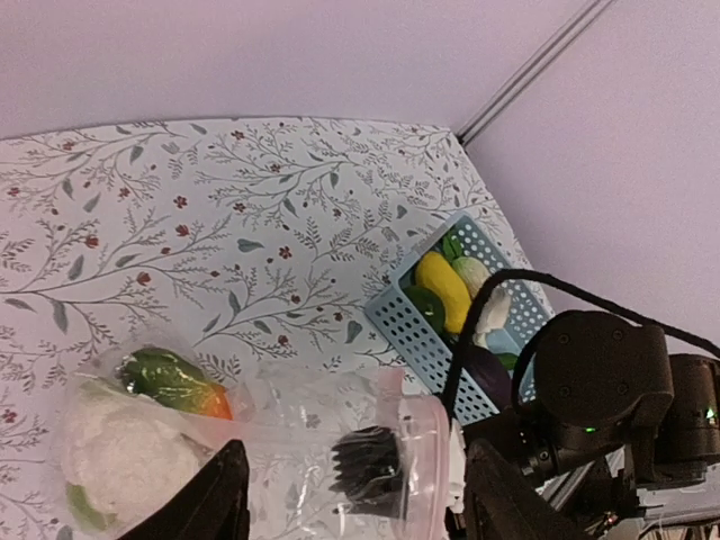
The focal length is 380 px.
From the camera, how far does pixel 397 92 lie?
2.062ft

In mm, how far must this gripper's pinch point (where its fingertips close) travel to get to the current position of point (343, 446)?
79

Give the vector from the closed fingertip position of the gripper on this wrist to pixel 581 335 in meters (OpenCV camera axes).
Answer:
(0.107, -0.019, 0.067)

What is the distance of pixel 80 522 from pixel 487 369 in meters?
0.474

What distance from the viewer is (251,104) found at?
513 mm

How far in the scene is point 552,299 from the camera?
2.401ft

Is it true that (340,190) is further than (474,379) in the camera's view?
Yes

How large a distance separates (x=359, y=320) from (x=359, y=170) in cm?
24.9

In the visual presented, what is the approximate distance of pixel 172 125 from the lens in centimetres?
45.9

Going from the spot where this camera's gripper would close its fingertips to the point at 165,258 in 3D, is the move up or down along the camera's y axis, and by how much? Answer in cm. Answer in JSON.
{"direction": "up", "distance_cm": 5.9}

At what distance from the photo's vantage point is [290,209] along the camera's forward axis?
493 mm

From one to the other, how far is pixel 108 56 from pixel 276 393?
421mm

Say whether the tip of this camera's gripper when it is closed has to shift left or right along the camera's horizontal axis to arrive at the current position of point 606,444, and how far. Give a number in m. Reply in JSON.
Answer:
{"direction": "right", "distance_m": 0.145}

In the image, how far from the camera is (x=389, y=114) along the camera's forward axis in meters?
0.678

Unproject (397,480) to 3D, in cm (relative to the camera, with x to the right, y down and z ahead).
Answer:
(1.7, 9.1, 14.4)

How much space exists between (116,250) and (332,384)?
10.96 inches

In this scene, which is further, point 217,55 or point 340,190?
point 340,190

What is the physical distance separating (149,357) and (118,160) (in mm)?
255

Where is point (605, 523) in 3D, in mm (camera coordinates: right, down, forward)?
(453, 471, 484)

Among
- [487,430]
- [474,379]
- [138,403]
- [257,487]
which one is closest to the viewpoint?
[487,430]

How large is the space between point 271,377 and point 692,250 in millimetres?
707

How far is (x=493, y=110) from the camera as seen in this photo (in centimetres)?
76.9

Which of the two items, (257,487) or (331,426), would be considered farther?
(331,426)

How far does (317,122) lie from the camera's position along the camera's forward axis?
600mm

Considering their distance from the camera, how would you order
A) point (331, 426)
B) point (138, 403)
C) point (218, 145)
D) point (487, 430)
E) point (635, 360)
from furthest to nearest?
point (218, 145) > point (331, 426) > point (138, 403) > point (487, 430) > point (635, 360)

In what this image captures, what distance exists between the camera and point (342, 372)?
42.2cm

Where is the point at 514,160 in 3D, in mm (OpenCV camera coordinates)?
(347, -228, 774)
